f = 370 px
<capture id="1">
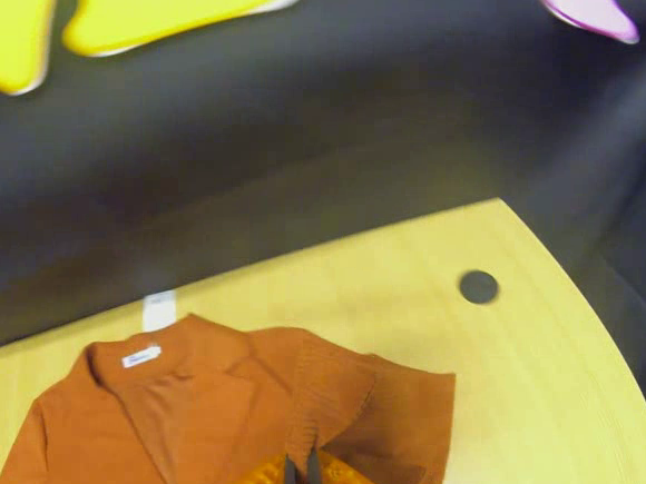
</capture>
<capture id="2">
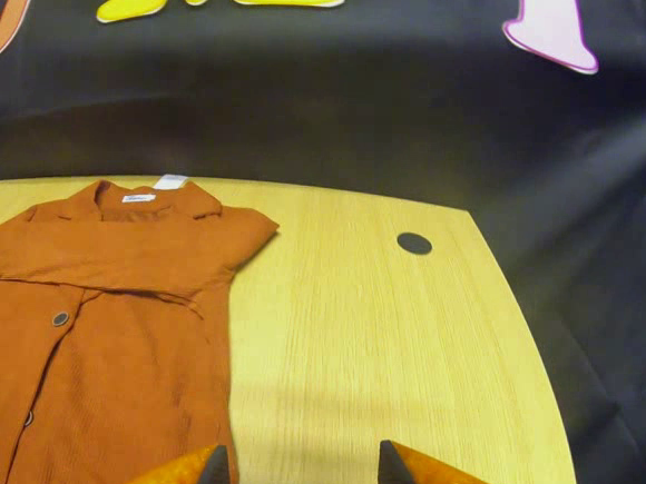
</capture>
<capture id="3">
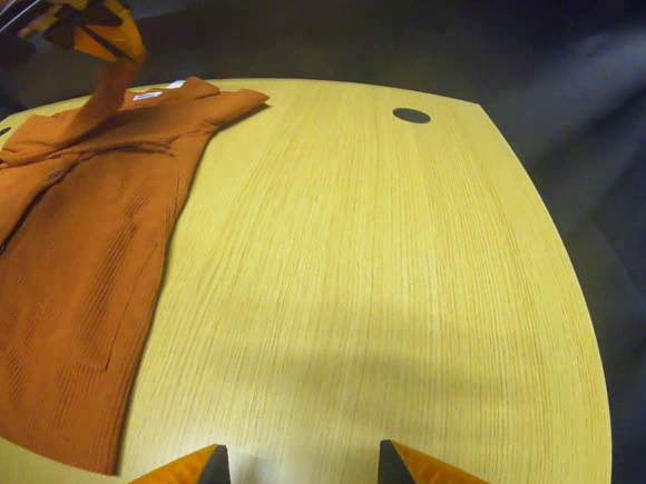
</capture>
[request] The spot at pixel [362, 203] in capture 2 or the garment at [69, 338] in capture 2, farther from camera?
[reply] the spot at pixel [362, 203] in capture 2
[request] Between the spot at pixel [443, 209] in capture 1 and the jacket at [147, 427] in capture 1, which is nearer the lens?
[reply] the jacket at [147, 427] in capture 1
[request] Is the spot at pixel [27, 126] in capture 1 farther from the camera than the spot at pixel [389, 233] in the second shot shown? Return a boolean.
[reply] false
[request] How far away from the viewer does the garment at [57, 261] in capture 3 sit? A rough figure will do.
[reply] 24cm
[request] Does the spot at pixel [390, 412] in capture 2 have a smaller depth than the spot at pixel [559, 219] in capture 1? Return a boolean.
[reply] true
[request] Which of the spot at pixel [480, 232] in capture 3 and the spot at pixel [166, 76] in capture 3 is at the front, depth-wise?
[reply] the spot at pixel [480, 232] in capture 3
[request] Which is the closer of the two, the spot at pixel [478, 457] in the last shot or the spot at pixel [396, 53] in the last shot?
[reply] the spot at pixel [478, 457] in the last shot
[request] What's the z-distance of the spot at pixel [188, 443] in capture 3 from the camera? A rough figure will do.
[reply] 16cm
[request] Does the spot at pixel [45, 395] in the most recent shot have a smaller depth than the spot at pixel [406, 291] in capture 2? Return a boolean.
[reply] true
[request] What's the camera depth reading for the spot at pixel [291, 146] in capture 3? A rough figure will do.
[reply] 40cm
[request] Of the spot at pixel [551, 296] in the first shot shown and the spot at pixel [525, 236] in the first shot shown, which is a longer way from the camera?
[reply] the spot at pixel [525, 236] in the first shot shown
